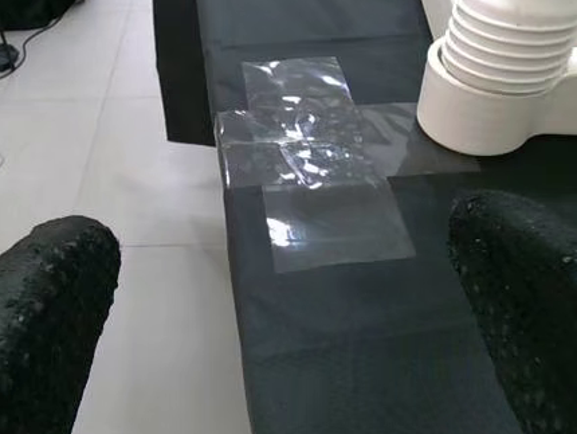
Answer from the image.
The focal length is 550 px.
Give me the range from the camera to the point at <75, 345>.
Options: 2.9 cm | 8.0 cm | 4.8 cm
8.0 cm
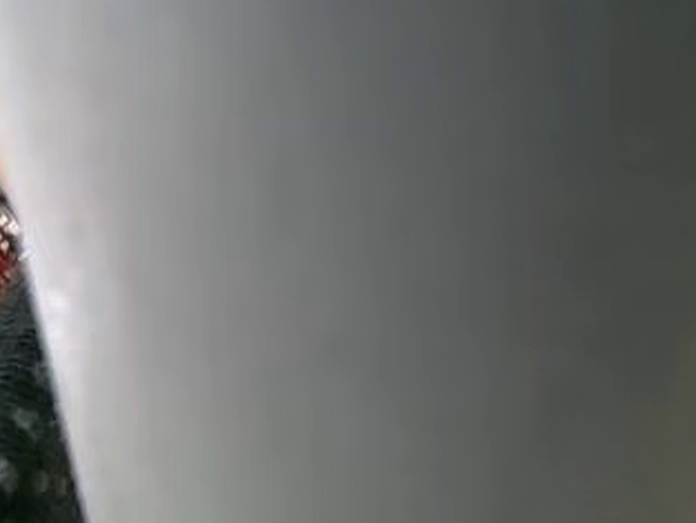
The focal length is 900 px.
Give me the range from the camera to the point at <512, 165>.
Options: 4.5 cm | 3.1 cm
4.5 cm
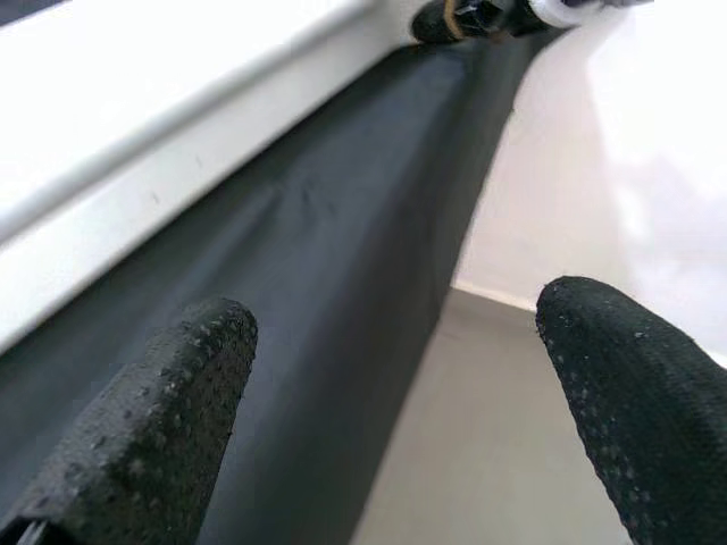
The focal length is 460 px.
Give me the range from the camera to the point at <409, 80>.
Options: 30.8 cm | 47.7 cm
30.8 cm
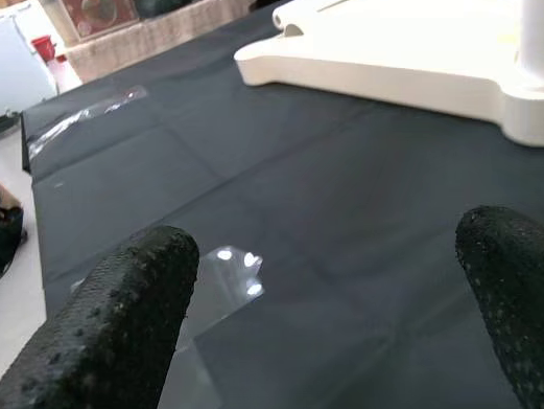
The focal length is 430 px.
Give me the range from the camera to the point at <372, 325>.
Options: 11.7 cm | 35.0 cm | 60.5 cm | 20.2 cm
20.2 cm
